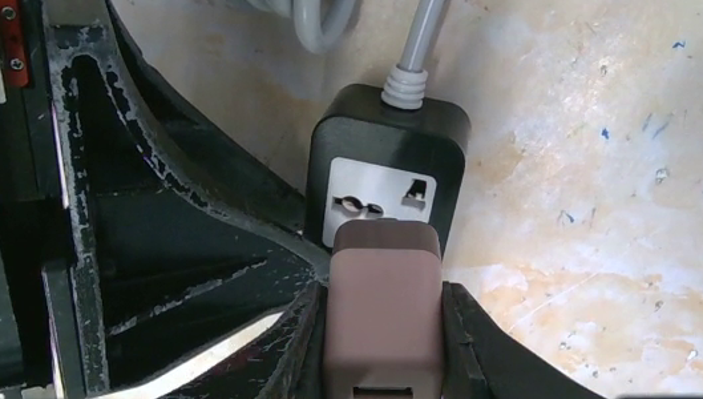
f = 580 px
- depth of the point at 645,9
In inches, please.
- 6.7 inches
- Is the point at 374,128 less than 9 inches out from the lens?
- yes
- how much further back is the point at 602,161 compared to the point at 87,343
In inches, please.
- 2.0 inches
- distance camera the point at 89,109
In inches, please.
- 4.8 inches
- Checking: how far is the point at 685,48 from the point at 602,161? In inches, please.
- 1.7 inches
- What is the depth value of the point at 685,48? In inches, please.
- 6.8 inches
